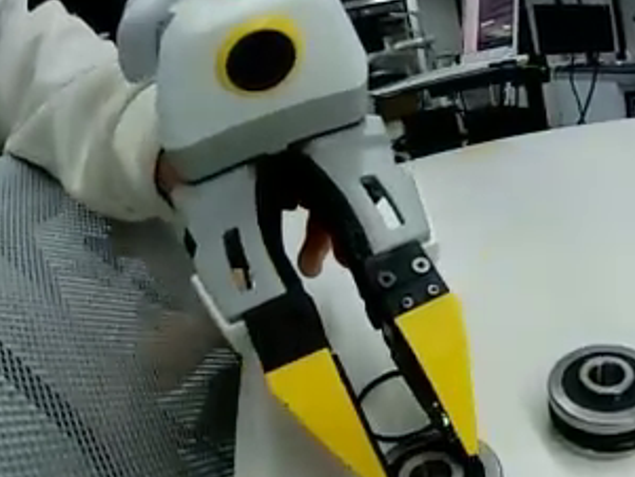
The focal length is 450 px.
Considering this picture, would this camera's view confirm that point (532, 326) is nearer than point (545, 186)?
Yes

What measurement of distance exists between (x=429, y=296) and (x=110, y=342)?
6.54 inches

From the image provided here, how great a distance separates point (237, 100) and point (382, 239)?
0.224 feet

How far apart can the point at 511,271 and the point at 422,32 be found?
4.724 metres

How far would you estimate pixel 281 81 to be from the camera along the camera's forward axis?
0.147 m

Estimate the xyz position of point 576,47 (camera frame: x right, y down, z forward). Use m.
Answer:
(1.460, -1.275, 2.257)

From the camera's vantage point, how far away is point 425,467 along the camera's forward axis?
115 mm

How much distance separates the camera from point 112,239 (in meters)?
0.263

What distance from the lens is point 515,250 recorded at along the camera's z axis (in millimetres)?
266

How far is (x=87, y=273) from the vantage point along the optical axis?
228 millimetres

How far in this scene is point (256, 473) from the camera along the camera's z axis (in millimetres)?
164

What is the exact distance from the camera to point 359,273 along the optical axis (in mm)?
147

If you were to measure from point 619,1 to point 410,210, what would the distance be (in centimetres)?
445.3

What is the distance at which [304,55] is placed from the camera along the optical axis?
14.3 cm

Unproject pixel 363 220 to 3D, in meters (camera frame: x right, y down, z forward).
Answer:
(0.015, -0.006, 0.148)

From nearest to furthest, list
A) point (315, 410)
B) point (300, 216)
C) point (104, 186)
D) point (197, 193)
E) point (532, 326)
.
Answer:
1. point (315, 410)
2. point (197, 193)
3. point (532, 326)
4. point (104, 186)
5. point (300, 216)

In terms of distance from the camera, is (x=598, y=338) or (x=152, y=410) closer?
(x=598, y=338)

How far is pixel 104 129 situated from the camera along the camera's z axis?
23.8cm

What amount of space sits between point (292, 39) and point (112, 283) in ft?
0.565

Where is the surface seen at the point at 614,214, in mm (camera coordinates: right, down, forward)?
(212, -28, 276)

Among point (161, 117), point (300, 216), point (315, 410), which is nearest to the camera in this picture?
point (315, 410)

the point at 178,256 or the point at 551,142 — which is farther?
the point at 551,142

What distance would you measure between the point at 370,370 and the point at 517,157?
0.390 m
